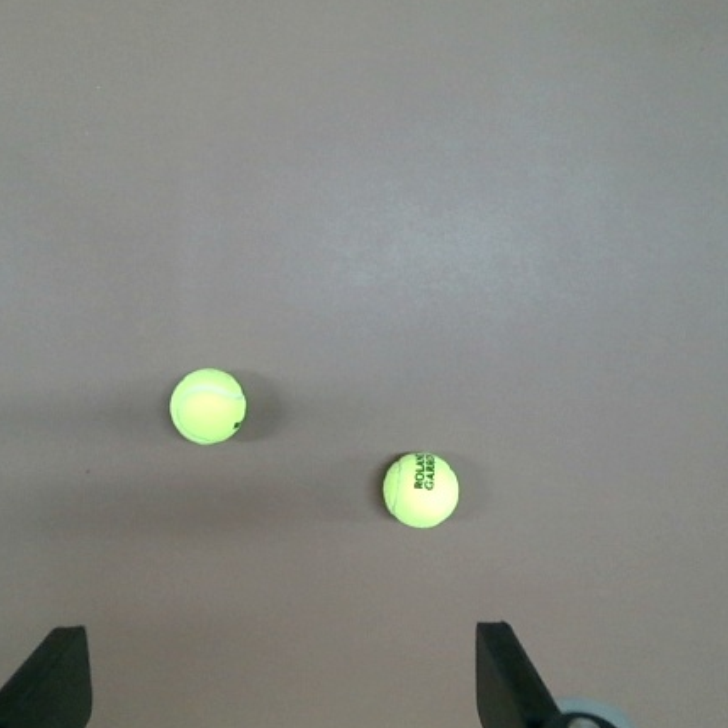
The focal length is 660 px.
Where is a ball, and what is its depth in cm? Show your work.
Location: (421, 482)
Edges: (382, 490), (459, 490)
Span in the image = 459 - 382 = 77 px
Real span ≈ 6.9 cm
Depth = focal length × real span / span in the image = 660 × 6.9 / 77 = 59.1 cm
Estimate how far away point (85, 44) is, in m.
0.589
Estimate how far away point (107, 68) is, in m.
0.591
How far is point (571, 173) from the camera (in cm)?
60.1
